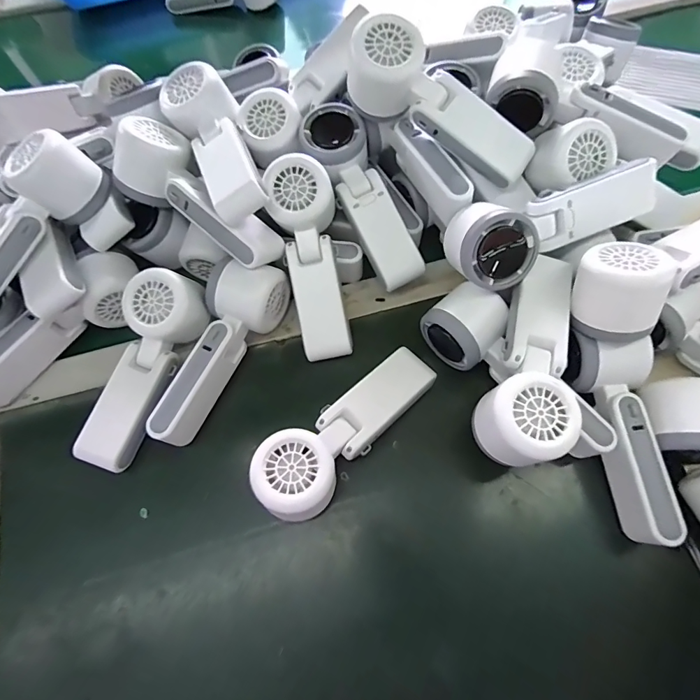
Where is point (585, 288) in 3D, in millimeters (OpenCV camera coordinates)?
(169, -44, 294)

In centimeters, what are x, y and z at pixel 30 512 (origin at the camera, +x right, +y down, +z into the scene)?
(-24.9, 12.7, 32.9)

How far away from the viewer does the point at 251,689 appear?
349mm

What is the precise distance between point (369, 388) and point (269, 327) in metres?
0.11

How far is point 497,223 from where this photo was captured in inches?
11.66

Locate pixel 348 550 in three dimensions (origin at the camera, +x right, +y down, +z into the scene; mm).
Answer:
(-1, 198, 404)

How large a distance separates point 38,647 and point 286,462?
22.0 cm

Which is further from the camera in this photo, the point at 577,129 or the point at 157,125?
the point at 157,125

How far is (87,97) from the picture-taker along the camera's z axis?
1.493 ft

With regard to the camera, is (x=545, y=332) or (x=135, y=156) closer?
(x=545, y=332)

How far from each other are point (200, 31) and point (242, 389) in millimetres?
636

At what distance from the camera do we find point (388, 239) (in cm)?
36.7

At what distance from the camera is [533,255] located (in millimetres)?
309

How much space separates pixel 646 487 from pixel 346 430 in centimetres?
21.2

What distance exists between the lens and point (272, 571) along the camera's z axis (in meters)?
0.37

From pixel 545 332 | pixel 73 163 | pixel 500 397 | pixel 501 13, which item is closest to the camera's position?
pixel 500 397

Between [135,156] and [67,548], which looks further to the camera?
[135,156]

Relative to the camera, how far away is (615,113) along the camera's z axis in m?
0.34

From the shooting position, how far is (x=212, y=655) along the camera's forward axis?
1.113 feet

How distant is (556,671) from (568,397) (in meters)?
0.24

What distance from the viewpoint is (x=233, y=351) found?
0.35 metres

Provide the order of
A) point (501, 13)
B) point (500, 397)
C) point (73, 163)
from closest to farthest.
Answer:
point (500, 397), point (73, 163), point (501, 13)

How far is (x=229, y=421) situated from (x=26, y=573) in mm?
179
